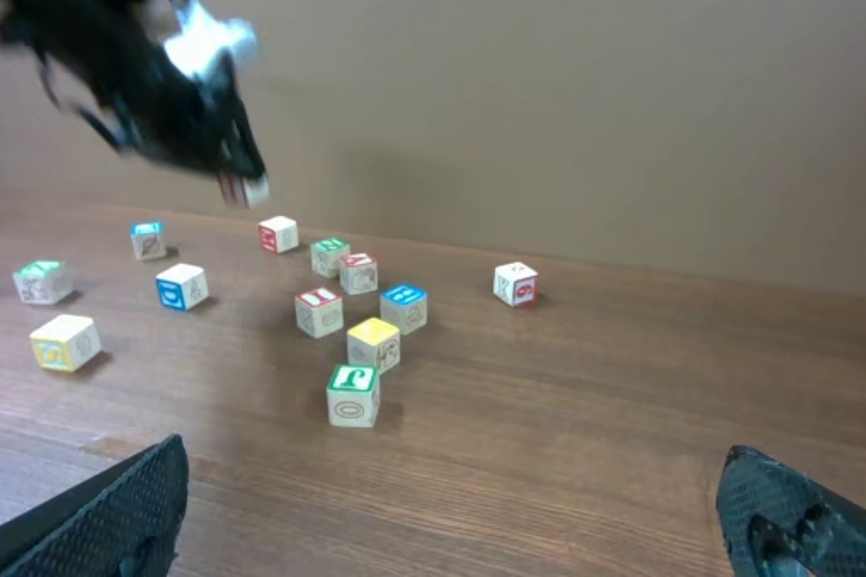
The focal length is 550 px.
From the hand's current position, the red-faced cube at 514,276 is to the right.
Lining my fingers up with the yellow-faced cube at 375,336 takes a sideways move of 0.061 m left.
The gap from the gripper tips to the small wooden cube at 63,339 is around 0.418 m.
